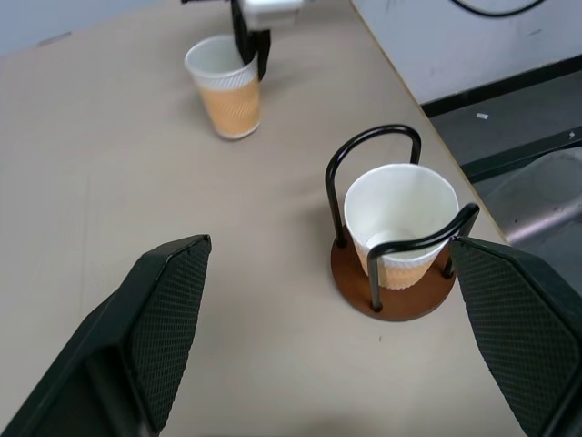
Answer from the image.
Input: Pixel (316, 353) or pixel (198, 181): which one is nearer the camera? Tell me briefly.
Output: It's pixel (316, 353).
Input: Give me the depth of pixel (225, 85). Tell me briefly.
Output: About 33.4 centimeters from the camera.
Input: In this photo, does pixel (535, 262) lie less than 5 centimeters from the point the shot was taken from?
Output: No.
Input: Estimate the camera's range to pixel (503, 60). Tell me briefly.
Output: I'd say 99.6 centimeters.
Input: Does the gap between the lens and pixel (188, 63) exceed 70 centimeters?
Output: No.
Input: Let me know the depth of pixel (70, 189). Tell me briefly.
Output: 41.2 centimeters from the camera.
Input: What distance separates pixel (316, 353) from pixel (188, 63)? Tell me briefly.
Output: 28.5 centimeters or so.
